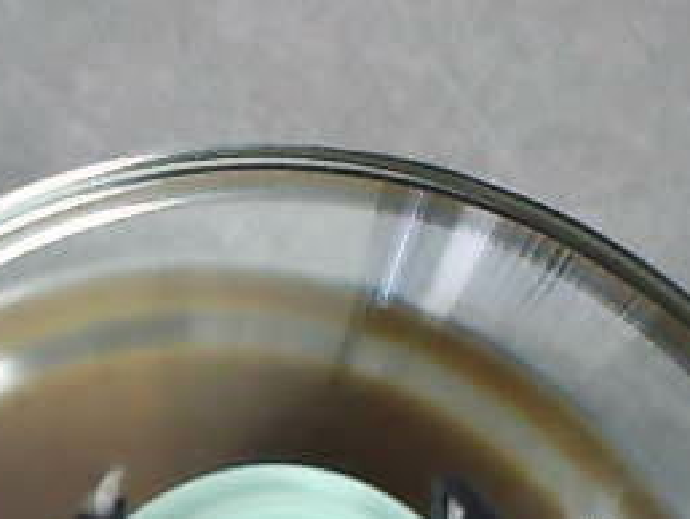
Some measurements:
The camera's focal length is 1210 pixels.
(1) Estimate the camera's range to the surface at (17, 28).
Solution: About 393 millimetres
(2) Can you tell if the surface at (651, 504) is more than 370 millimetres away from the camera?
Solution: No
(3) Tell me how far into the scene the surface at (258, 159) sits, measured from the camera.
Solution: About 169 millimetres
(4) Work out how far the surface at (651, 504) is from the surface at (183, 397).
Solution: About 62 millimetres
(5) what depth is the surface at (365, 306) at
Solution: About 169 millimetres
